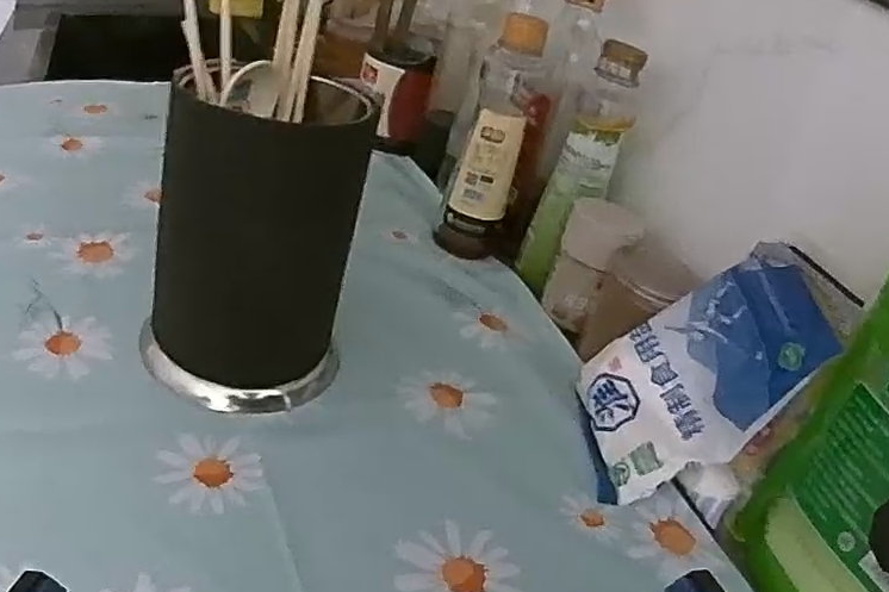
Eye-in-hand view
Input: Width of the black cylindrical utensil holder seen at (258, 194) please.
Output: 10.0 centimetres, roughly.
